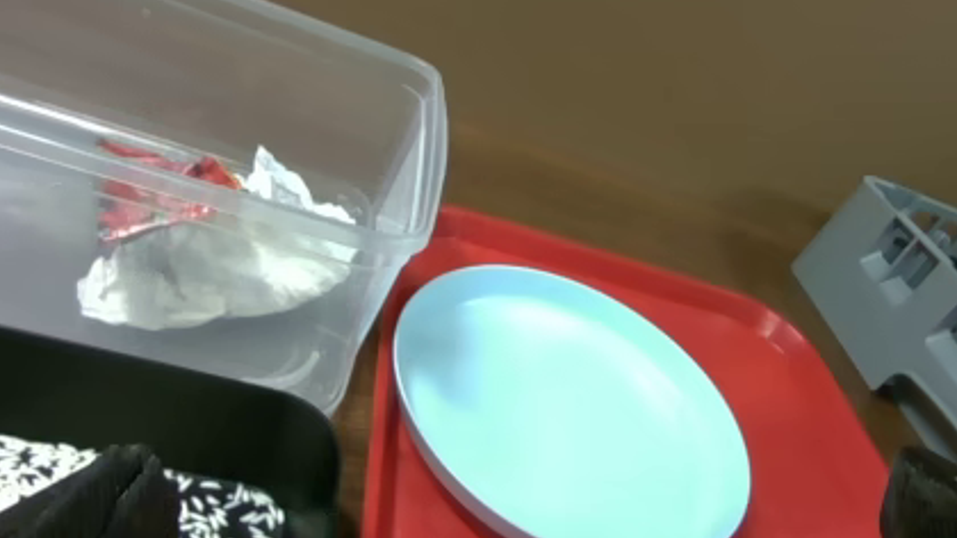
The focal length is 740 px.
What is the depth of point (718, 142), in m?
0.66
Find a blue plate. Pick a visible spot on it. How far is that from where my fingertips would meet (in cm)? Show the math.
Where the fingertips would meet: pixel (522, 485), depth ≈ 9.5 cm
Blue plate: pixel (570, 425), depth ≈ 36.3 cm
Ahead = object depth − fingertip depth = 36.3 − 9.5 = 26.8 cm
Right of the fingertips ≈ 2.1 cm
Down from the fingertips ≈ 6.5 cm
Straight-line distance = √(ahead² + right² + down²) = √(26.8² + 2.1² + 6.5²) = 27.7 cm
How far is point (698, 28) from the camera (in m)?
0.60
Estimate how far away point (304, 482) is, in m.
0.26
